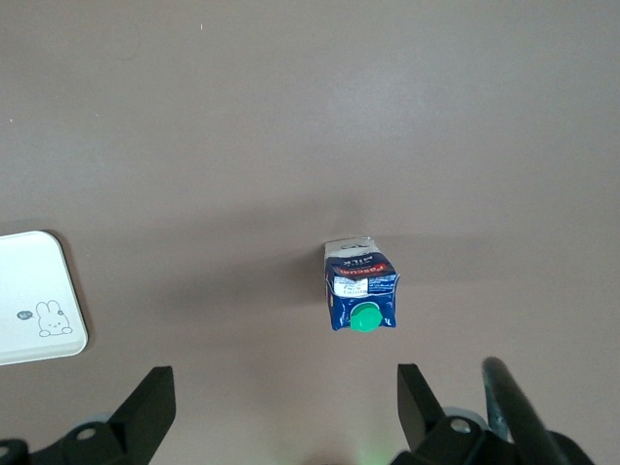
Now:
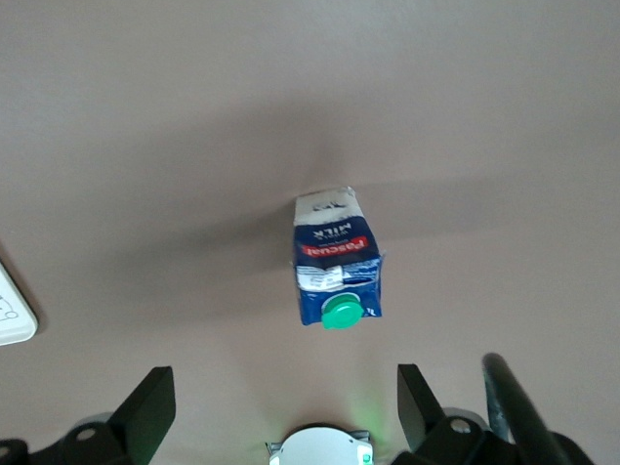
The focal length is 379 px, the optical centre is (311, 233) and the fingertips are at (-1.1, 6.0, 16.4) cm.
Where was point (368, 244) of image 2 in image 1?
[387, 267]
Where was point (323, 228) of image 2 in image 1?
[350, 259]
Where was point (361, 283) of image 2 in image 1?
[382, 293]
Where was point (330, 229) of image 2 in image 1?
[356, 260]
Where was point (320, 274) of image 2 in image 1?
[351, 283]
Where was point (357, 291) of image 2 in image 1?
[377, 301]
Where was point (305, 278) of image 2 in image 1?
[339, 286]
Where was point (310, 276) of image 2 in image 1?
[344, 285]
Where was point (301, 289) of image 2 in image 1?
[335, 296]
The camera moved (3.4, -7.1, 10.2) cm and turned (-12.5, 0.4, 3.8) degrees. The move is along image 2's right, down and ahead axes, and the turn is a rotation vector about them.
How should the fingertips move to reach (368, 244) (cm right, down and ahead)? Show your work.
In image 1: (387, 267)
Lens distortion: small
Corrected for the turn = (387, 267) rotated by (12.5, -0.4, -3.8) degrees = (384, 179)
Disparity in y = 179 - 244 = -65 px
Pixels from centre = 179 - 233 = -54 px
Depth = (focal length · move down - pixels from centre · move ahead) / disparity = (379 · (-7.1) - (-54) · 10.2) / (-65) = (-2690.9 - (-550.8)) / (-65) = -2140.1 / (-65) = 32.9 cm
Right of the camera = (x - centre x) · depth / focal length = (368 - 311) · 32.9 / 379 = 4.9 cm
Down from the camera = (y - centre y) · depth / focal length = (244 - 233) · 32.9 / 379 = 1.0 cm
From the fingertips = (right, down, depth) - fingertips = (4.9, 1.0, 32.9) - (-1.1, 6.0, 16.4) = (6.0, -5.0, 16.5) cm
If I closed now, would that point be between the fingertips? no
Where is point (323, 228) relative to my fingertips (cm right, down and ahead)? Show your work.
In image 1: (350, 259)
Lens distortion: small
Corrected for the turn = (350, 259) rotated by (12.5, -0.4, -3.8) degrees = (347, 173)
Disparity in y = 173 - 228 = -55 px
Pixels from centre = 173 - 233 = -60 px
Depth = (focal length · move down - pixels from centre · move ahead) / disparity = (379 · (-7.1) - (-60) · 10.2) / (-55) = (-2690.9 - (-612)) / (-55) = -2078.9 / (-55) = 37.8 cm
Right of the camera = (x - centre x) · depth / focal length = (323 - 311) · 37.8 / 379 = 1.2 cm
Down from the camera = (y - centre y) · depth / focal length = (228 - 233) · 37.8 / 379 = -0.5 cm
From the fingertips = (right, down, depth) - fingertips = (1.2, -0.5, 37.8) - (-1.1, 6.0, 16.4) = (2.3, -6.5, 21.4) cm
If I closed now, would that point be between the fingertips? no
